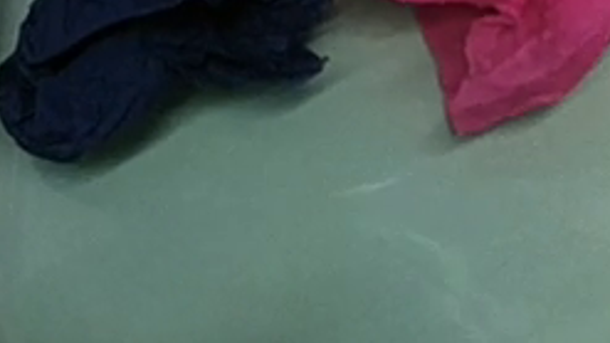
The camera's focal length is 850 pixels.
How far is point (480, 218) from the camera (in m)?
0.143
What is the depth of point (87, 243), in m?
0.146
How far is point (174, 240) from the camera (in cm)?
14.5
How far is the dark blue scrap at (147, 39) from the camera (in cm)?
15.7
